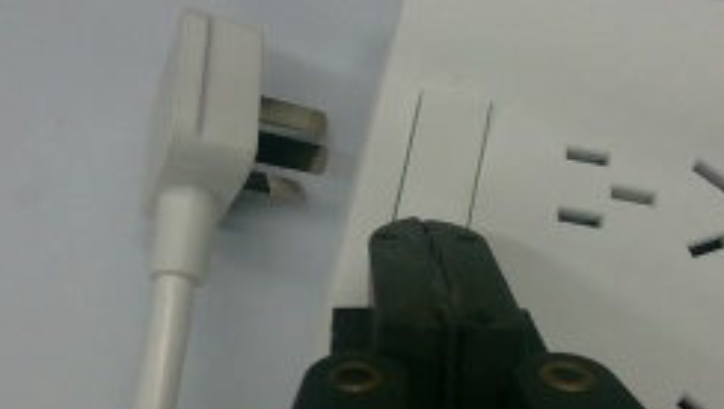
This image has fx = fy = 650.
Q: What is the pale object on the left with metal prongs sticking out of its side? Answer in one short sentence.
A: It is an electrical plug on a cord.
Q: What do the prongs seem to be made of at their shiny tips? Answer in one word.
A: Metal
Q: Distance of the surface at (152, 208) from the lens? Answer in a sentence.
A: The distance from the camera to the surface at (152, 208) is 12.8 centimeters.
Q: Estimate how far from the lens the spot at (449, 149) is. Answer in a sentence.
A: Along the camera's viewing axis, the spot at (449, 149) is 12.6 centimeters out.
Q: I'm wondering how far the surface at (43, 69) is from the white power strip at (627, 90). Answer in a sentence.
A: The distance separating the white power strip at (627, 90) and the surface at (43, 69) is roughly 14.1 centimeters.
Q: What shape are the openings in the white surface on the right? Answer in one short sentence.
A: They are narrow rectangular slots.
